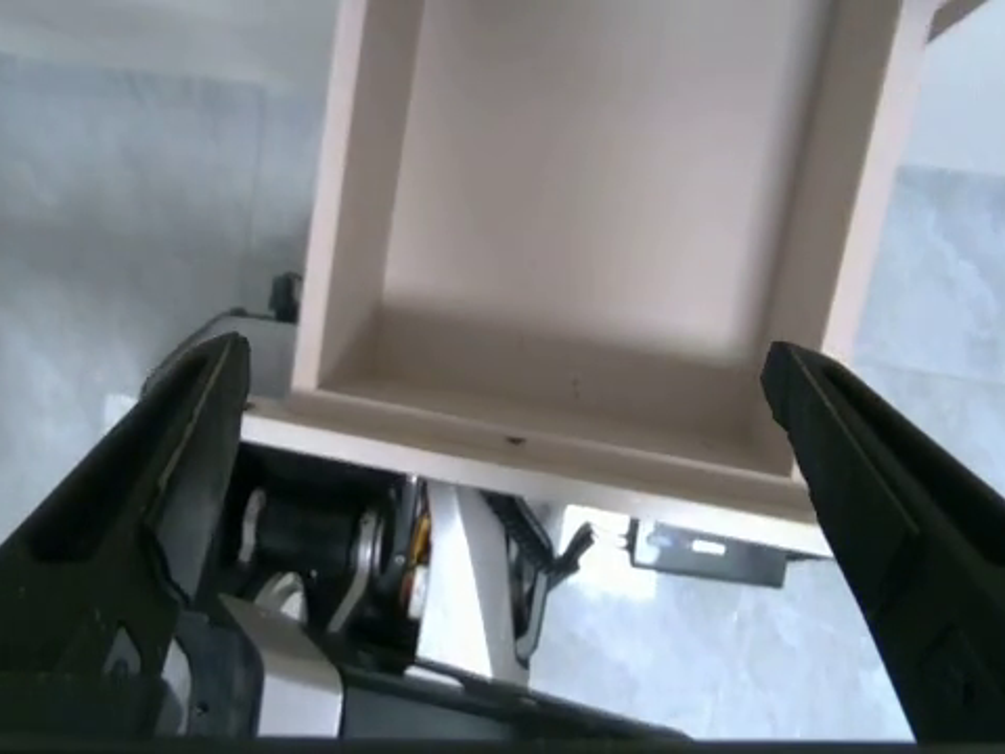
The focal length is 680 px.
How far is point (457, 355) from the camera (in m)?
0.593
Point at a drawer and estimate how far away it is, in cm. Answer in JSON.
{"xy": [612, 164], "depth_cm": 55.9}
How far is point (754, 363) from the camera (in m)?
0.537
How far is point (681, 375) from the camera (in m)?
0.565
